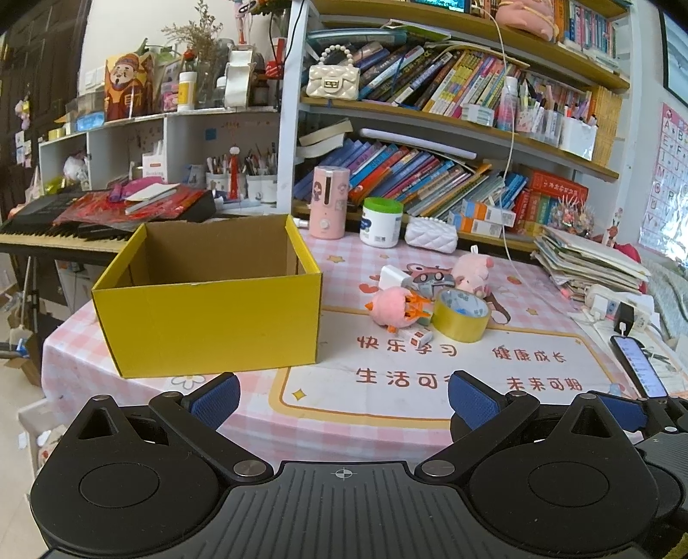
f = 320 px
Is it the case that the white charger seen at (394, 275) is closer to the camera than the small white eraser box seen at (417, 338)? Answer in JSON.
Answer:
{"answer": false}
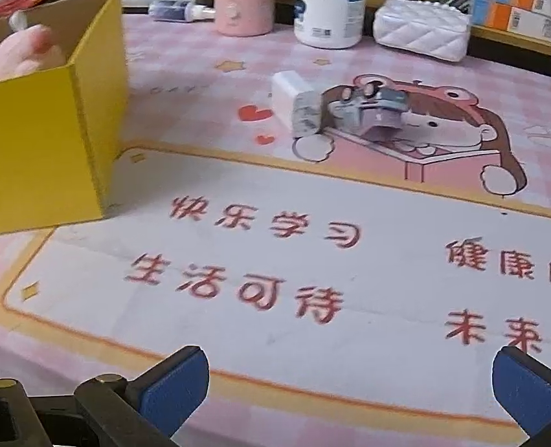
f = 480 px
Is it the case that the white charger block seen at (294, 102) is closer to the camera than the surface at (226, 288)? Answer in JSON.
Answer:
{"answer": false}
